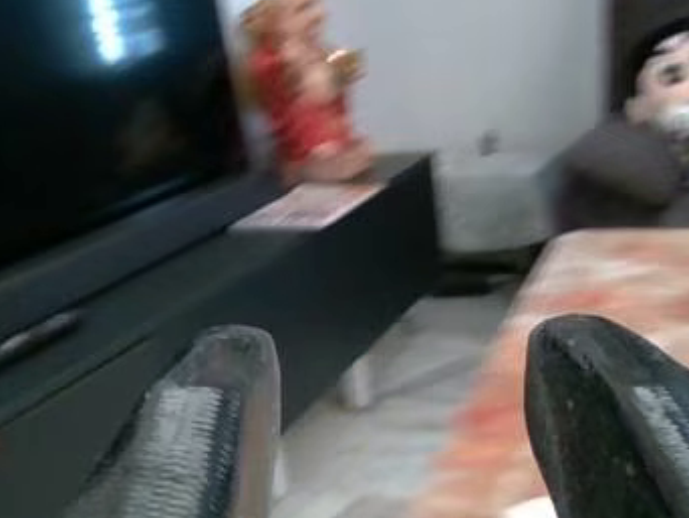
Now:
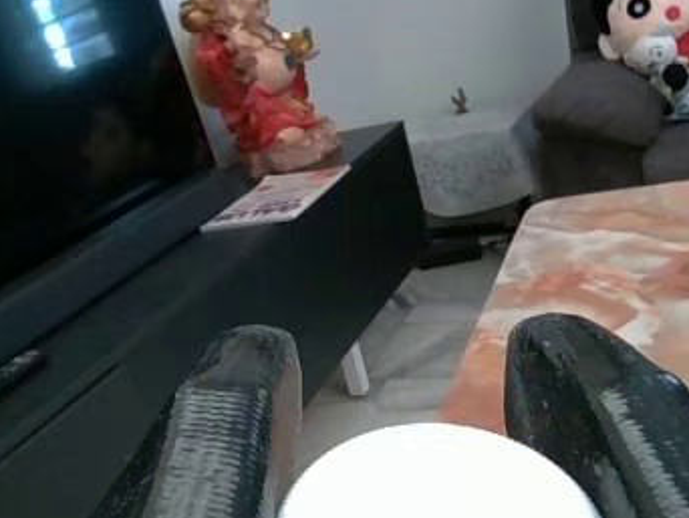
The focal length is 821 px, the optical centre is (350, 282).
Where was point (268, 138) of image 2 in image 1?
[305, 149]
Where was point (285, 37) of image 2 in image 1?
[333, 56]
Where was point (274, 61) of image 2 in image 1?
[321, 78]
